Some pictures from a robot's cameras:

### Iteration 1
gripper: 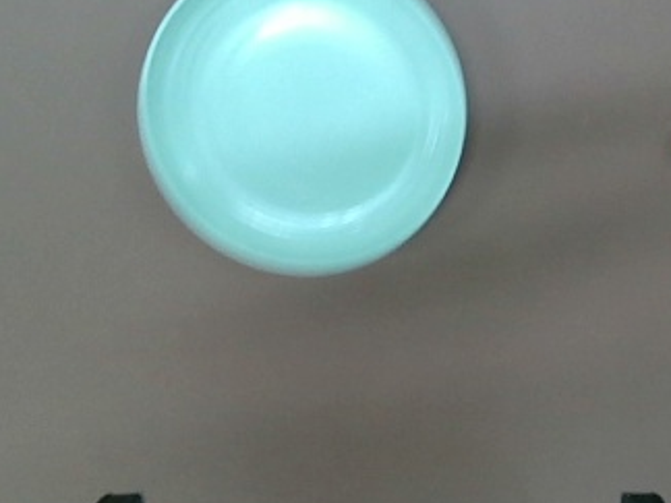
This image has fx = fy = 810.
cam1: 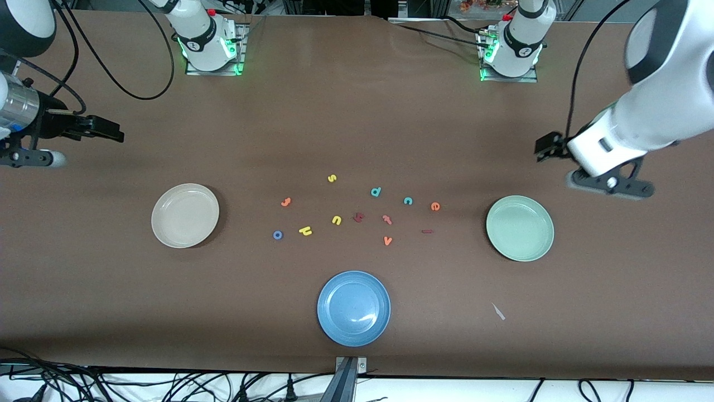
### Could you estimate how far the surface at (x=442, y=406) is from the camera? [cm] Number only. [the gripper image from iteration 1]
56.7

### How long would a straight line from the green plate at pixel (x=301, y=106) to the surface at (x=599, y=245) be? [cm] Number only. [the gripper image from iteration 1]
21.5


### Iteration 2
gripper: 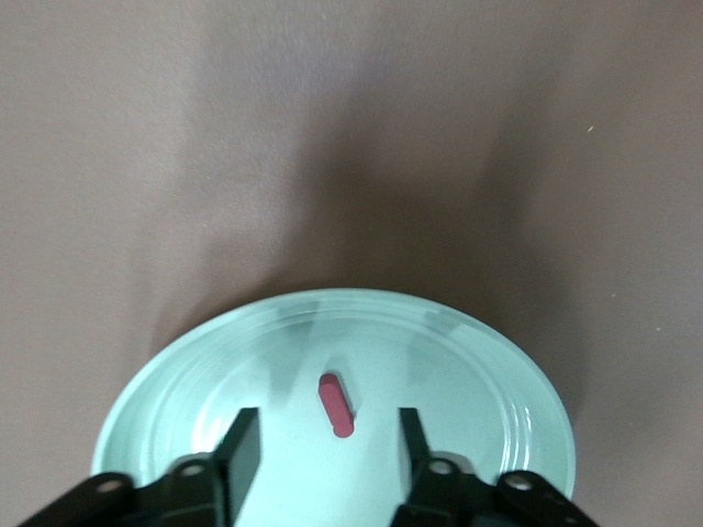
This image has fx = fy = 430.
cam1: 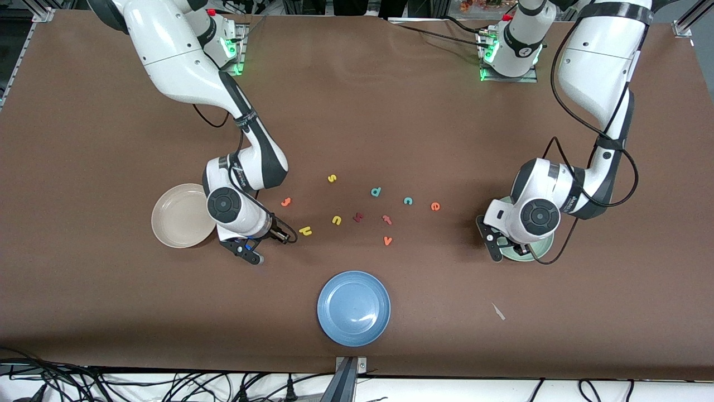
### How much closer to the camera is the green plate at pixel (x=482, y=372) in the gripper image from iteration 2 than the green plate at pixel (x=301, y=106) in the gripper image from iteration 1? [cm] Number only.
33.2

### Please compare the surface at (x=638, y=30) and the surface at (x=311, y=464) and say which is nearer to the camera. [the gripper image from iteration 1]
surface at (x=638, y=30)


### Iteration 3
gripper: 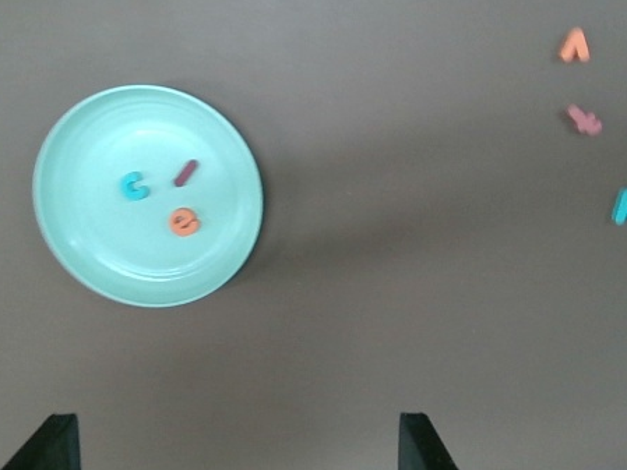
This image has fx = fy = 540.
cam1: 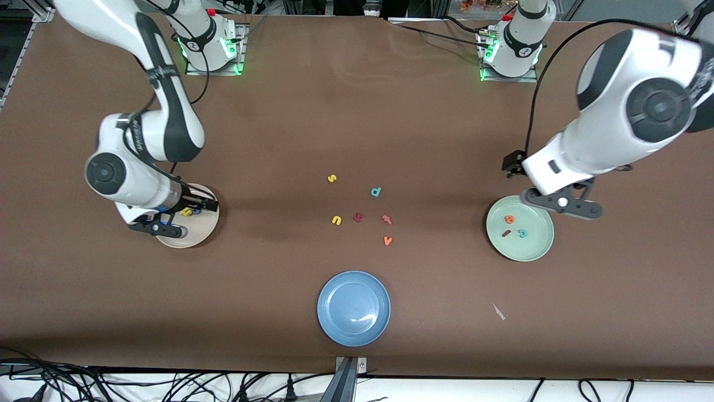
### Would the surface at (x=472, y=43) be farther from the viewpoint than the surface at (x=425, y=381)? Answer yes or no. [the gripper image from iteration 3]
no

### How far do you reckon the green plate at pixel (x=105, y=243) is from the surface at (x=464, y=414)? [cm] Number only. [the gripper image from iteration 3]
39.4

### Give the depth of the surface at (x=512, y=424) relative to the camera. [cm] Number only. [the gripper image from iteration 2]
18.1

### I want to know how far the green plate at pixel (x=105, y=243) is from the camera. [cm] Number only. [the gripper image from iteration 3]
48.5

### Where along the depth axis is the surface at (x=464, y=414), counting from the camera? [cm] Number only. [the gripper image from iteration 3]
56.6

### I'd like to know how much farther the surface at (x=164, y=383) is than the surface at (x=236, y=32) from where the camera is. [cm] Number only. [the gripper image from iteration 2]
2.8

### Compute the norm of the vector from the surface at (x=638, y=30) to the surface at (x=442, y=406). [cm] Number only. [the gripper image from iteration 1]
28.7

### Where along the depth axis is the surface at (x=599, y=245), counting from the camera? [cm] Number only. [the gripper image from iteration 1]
51.8

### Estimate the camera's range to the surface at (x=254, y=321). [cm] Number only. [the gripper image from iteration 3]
52.3

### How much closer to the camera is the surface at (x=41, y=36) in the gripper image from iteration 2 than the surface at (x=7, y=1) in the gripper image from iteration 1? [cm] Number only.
37.8

